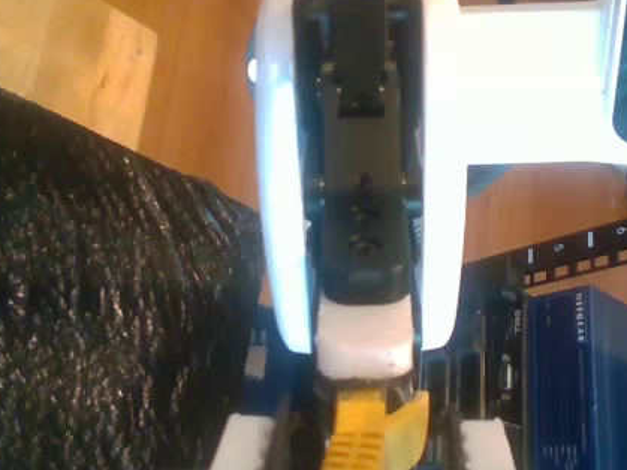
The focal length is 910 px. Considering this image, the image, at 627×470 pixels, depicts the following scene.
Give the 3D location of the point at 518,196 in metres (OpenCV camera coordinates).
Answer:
(0.550, -0.103, 2.417)

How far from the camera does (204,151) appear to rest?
1.839 metres

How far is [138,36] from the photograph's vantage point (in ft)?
2.418

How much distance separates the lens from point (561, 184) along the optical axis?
101.67 inches

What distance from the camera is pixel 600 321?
1.781ft

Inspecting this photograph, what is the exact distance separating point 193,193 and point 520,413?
25.7 centimetres

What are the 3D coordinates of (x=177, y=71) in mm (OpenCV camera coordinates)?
(-269, -325, 1835)

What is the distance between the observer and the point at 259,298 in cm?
65.7

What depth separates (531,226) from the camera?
2.429 m

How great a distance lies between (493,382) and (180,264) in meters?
0.215

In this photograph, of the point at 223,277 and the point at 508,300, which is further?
the point at 223,277

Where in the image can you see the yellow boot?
[358, 460]

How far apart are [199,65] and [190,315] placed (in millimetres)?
1346

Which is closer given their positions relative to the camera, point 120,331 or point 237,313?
point 120,331

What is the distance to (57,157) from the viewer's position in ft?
1.814

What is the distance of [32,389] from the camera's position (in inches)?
20.48

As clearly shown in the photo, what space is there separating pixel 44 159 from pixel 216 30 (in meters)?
1.434
